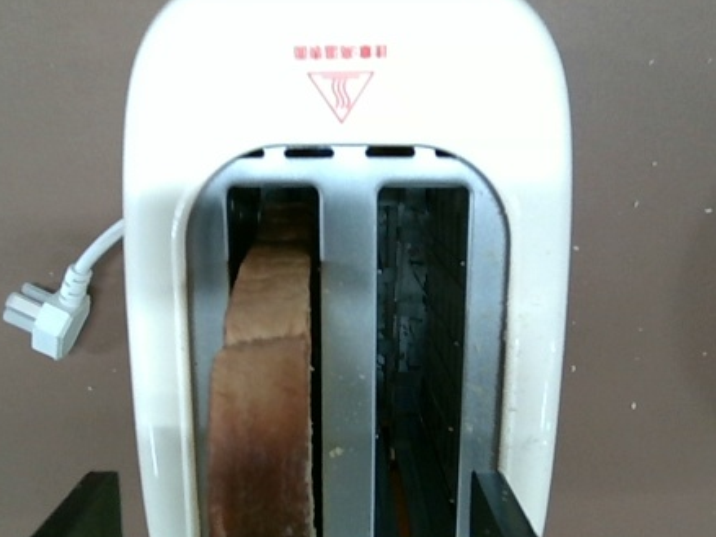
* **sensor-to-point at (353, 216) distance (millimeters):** 175
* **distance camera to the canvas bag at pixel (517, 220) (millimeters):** no canvas bag in view
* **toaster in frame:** yes
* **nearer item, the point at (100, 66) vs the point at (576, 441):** point at (100, 66)
